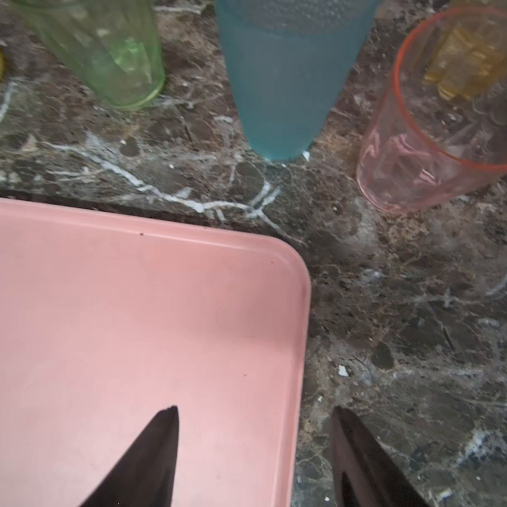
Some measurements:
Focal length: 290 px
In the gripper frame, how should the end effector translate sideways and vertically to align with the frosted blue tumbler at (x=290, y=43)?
Right: 1.8 cm / up: 11.0 cm
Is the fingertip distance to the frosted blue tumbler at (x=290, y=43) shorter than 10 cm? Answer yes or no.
No
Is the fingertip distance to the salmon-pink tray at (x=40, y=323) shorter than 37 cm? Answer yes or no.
Yes
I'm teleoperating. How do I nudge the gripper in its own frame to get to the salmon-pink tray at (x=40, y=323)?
Left: 15.5 cm / down: 4.5 cm / forward: 11.0 cm
